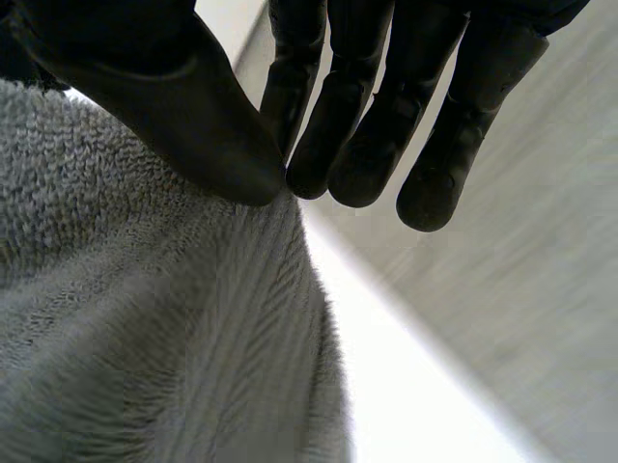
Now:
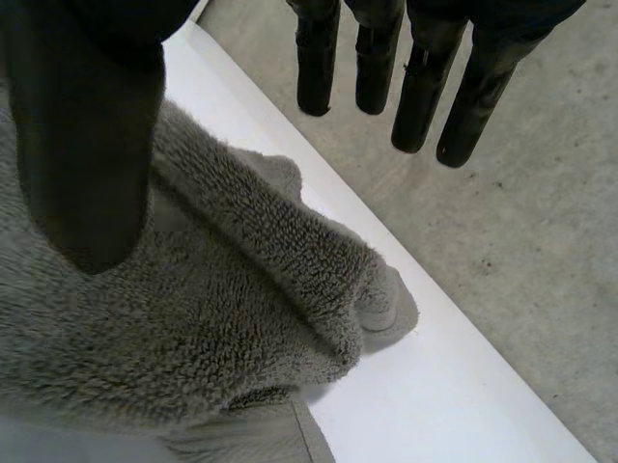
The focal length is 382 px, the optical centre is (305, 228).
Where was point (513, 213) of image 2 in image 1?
[531, 297]
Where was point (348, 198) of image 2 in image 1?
[361, 286]
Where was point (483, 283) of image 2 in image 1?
[508, 368]
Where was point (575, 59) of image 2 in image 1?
[576, 138]
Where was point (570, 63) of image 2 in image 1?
[571, 142]
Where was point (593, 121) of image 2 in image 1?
[604, 201]
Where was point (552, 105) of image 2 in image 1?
[559, 185]
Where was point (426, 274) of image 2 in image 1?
[448, 359]
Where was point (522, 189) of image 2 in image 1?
[538, 272]
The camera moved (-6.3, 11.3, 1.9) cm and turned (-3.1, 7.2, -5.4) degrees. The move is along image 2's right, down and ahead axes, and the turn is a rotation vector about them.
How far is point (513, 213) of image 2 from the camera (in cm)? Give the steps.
In image 1: (531, 297)
Lens distortion: small
Without the rotation = (531, 297) rotated by (3.1, -7.2, 5.4) degrees = (463, 290)
Shift in y = 290 - 213 = 77 px
Pixels from centre = 290 - 228 = 62 px
Depth = (focal length · move down - pixels from centre · move ahead) / shift = (382 · 11.3 - 62 · 1.9) / 77 = (4316.6 - 117.8) / 77 = 4198.8 / 77 = 54.5 cm
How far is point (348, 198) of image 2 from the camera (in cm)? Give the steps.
In image 1: (361, 286)
Lens distortion: small
Without the rotation = (361, 286) rotated by (3.1, -7.2, 5.4) degrees = (308, 267)
Shift in y = 267 - 198 = 69 px
Pixels from centre = 267 - 228 = 39 px
Depth = (focal length · move down - pixels from centre · move ahead) / shift = (382 · 11.3 - 39 · 1.9) / 69 = (4316.6 - 74.1) / 69 = 4242.5 / 69 = 61.5 cm
